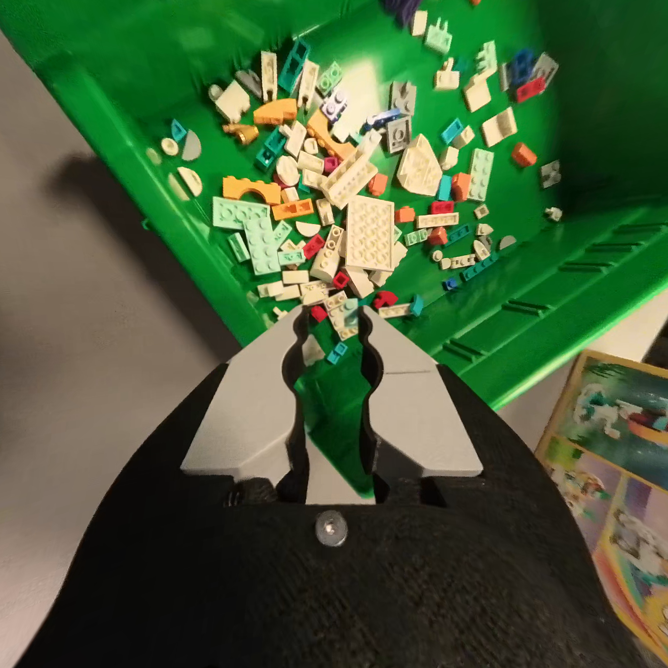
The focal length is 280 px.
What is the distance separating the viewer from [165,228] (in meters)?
0.122

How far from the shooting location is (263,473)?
6.7cm

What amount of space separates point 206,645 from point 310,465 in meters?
0.205

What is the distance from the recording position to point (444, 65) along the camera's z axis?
17.8cm

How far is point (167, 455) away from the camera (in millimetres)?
67

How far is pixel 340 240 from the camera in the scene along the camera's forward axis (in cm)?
18.3

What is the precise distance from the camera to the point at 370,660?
0.122 ft

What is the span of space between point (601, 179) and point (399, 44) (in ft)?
0.577

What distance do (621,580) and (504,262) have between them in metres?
0.263

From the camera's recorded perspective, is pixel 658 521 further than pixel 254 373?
Yes

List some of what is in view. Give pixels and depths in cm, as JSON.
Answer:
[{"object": "printed toy box", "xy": [621, 452], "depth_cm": 23.3}, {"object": "small mint brick", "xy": [350, 313], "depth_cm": 20.1}]

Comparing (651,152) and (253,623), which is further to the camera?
(651,152)

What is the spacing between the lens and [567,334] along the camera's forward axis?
13.7cm

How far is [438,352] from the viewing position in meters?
0.171

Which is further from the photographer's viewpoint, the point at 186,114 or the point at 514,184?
the point at 514,184

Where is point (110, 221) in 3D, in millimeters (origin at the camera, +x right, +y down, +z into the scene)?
(-126, -63, 158)

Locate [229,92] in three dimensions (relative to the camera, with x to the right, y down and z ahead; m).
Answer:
(-0.056, -0.128, 0.149)

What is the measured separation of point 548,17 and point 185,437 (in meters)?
0.317
